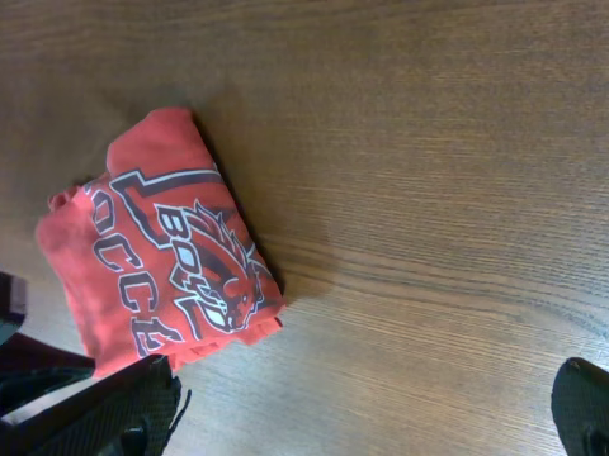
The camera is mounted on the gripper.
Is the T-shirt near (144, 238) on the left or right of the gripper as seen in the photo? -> left
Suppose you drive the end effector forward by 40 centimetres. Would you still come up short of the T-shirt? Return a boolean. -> false
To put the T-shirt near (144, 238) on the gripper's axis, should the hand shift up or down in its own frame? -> down
